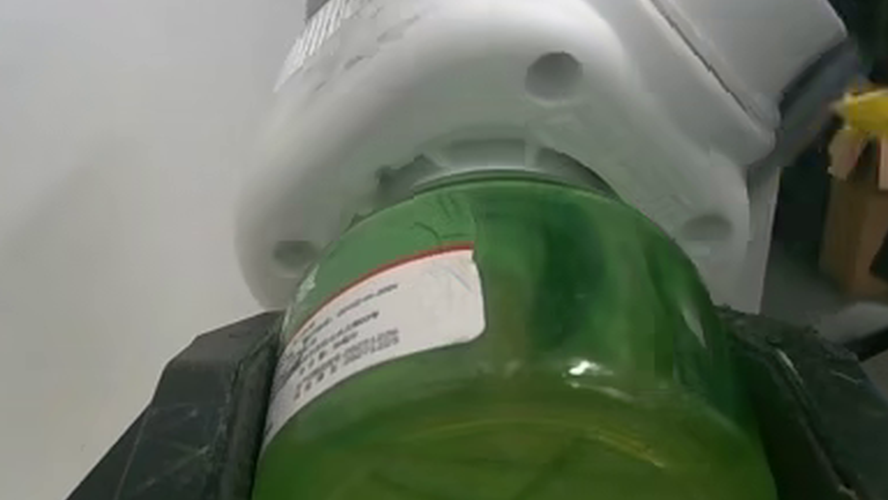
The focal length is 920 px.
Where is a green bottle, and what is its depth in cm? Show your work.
Position in the image: (514, 487)
Endpoints: (267, 429), (752, 429)
Apparent size = 752 − 267 = 485 px
True size ≈ 3.9 cm
Distance = focal length × true size / apparent size = 920 × 3.9 / 485 = 7.4 cm
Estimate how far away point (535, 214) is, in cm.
8.0
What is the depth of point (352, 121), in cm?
9.9
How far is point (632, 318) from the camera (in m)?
0.07
